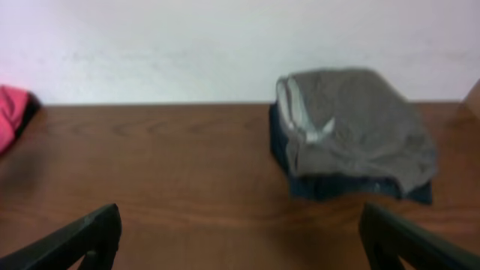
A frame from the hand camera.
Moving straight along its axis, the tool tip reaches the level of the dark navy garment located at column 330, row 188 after 0.271 meters.
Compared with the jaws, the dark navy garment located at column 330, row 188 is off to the right.
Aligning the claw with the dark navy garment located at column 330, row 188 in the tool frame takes 0.157 meters to the right and 0.188 meters down.
